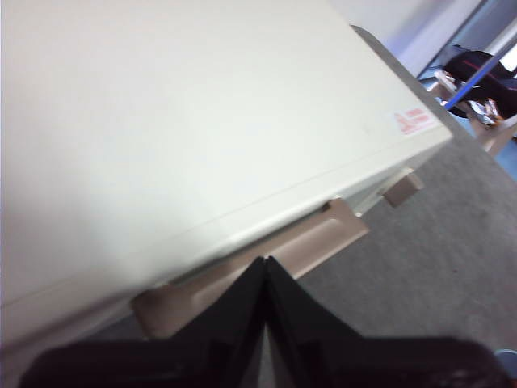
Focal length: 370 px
In camera coordinates, the beige handle located at (328, 235) has a depth of 0.20 m.
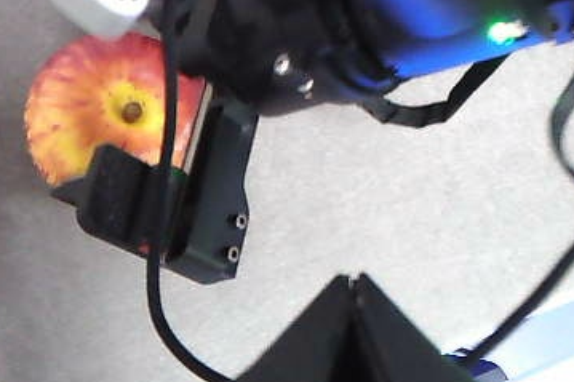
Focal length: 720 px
In camera coordinates, the apple located at (91, 106) has a depth of 0.29 m.
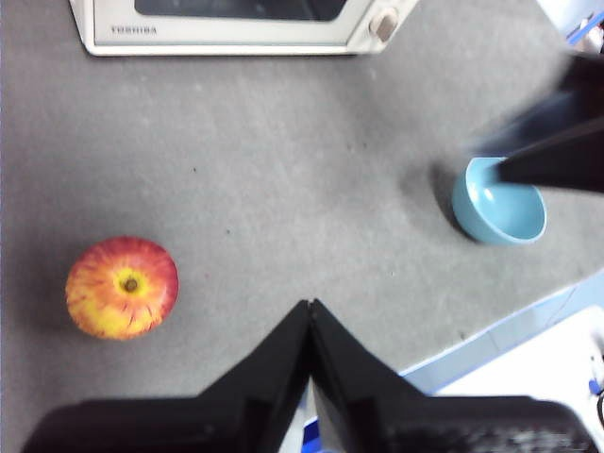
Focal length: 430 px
In camera coordinates, the red-and-yellow apple located at (121, 288) has a depth of 0.29 m.
